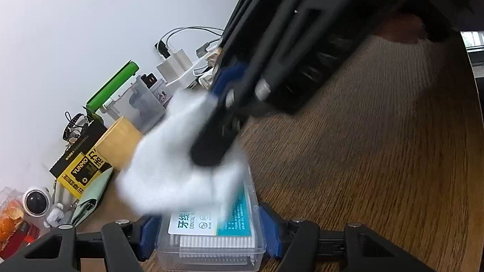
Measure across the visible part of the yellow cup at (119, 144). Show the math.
Physical span ≈ 9.5 cm
Opposite edges: (105, 161), (135, 127)
Span in pixels = √((135 - 105)² + (161 - 127)²) = 45 px
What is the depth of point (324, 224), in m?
0.129
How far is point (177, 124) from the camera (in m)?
0.137
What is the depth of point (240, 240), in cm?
12.4
